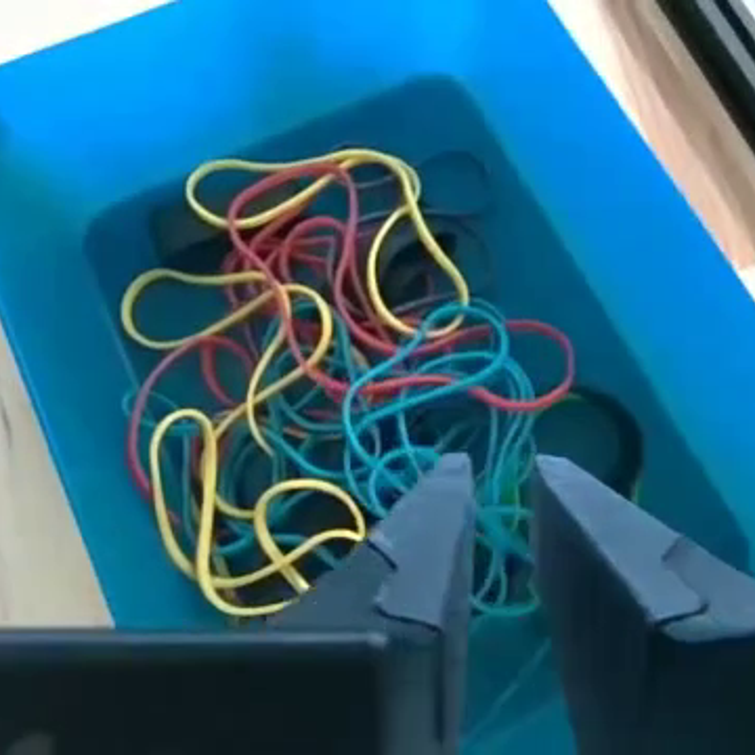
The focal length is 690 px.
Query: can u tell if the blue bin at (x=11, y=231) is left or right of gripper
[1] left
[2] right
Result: [1]
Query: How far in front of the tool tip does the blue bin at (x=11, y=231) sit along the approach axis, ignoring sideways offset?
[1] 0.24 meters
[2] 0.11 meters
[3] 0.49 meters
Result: [2]
